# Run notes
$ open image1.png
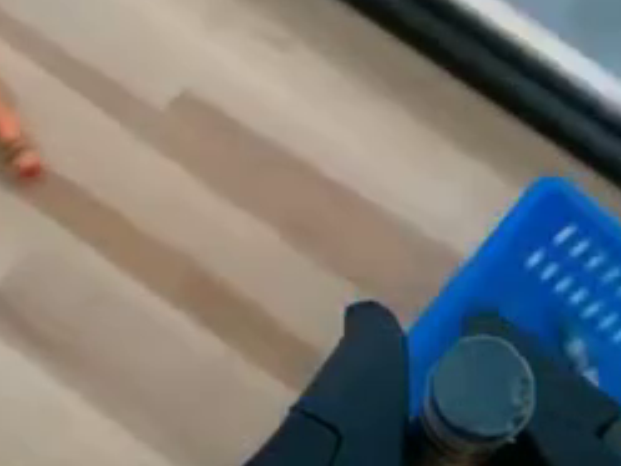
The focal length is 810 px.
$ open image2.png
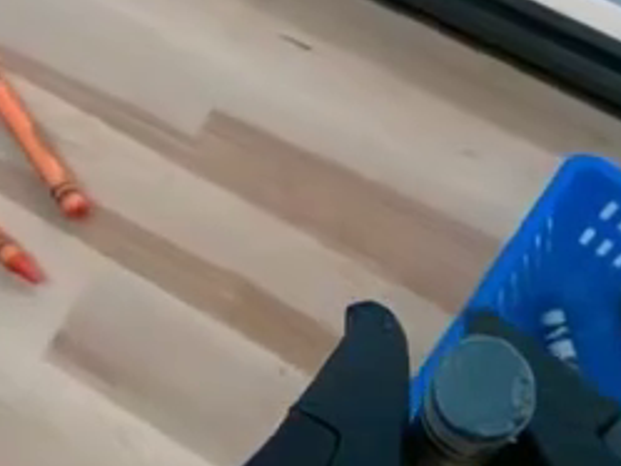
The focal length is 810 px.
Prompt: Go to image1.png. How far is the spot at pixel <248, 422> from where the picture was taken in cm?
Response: about 29.1 centimetres

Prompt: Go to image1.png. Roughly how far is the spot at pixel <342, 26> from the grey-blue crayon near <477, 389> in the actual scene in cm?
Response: about 27.9 centimetres

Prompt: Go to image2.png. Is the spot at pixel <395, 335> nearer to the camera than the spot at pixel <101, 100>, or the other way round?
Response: the spot at pixel <395, 335>

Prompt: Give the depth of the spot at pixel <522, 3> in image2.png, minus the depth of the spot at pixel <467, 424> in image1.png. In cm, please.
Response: 22.8 centimetres

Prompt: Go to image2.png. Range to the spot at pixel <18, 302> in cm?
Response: about 31.5 centimetres

